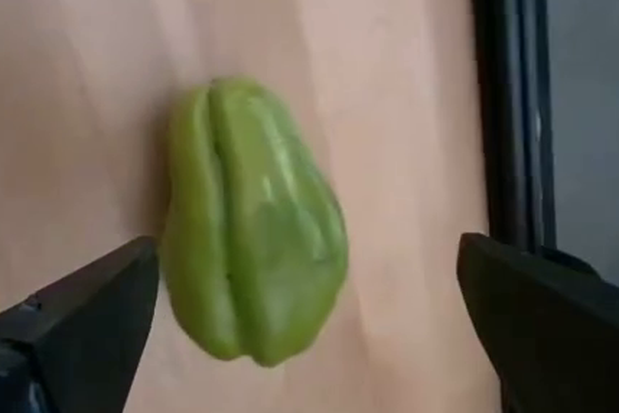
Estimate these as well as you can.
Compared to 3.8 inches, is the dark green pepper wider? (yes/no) no
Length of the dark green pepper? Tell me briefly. Maybe 3.6 inches.
